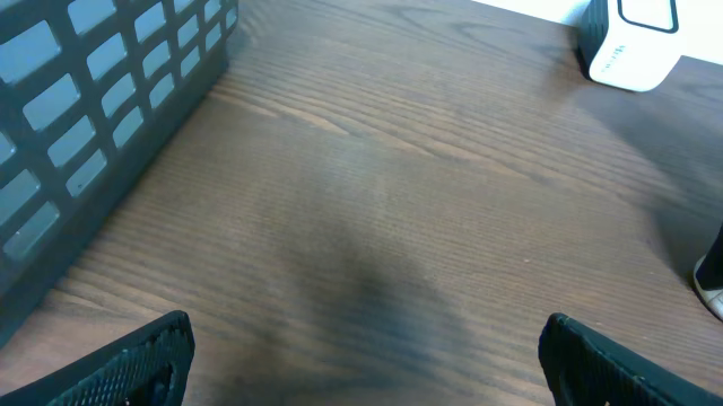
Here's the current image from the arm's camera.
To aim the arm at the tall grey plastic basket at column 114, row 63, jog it 117 millimetres left and 56 millimetres up.
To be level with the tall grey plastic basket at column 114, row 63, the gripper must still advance 112 millimetres.
